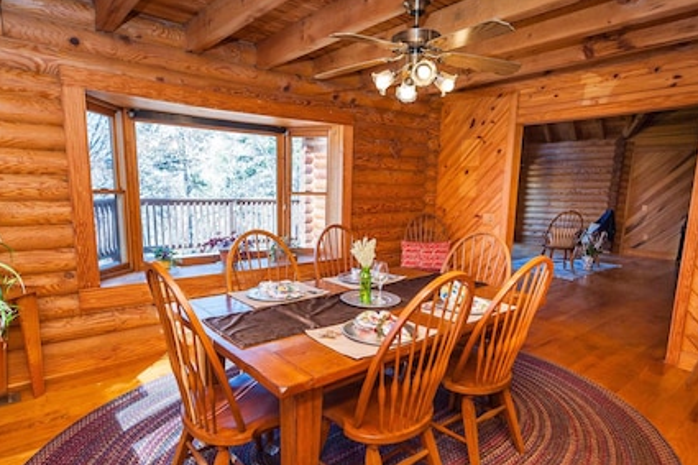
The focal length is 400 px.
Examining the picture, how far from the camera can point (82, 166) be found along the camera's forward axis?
8.79 feet

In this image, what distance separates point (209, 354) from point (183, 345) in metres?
0.19

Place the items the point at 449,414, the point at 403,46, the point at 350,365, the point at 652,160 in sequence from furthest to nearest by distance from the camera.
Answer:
the point at 652,160
the point at 449,414
the point at 403,46
the point at 350,365

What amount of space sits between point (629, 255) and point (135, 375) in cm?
956

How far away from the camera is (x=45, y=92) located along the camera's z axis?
2.53 m

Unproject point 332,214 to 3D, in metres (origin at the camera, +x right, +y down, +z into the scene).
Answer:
(-0.19, -0.17, 4.18)

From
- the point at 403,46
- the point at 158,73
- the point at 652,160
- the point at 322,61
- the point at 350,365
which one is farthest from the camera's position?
the point at 652,160

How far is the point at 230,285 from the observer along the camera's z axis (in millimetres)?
2367

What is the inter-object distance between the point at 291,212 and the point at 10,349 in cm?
255

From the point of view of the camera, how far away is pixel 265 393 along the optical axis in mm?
1708

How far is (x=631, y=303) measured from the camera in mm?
4999

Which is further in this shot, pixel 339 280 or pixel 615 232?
pixel 615 232

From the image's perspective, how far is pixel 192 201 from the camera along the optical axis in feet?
14.0

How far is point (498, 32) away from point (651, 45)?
1.98 metres

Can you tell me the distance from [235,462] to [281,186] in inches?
116

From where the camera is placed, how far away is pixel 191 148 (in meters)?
4.08

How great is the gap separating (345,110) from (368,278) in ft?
8.04

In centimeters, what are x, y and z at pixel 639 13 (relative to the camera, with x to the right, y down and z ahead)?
(172, -129, 253)

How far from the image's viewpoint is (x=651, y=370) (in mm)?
3145

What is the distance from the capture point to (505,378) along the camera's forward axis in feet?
6.47

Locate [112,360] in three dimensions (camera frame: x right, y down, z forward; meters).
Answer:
(-1.81, 0.98, 2.95)

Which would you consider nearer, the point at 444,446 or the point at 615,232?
the point at 444,446

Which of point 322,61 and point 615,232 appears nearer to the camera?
point 322,61
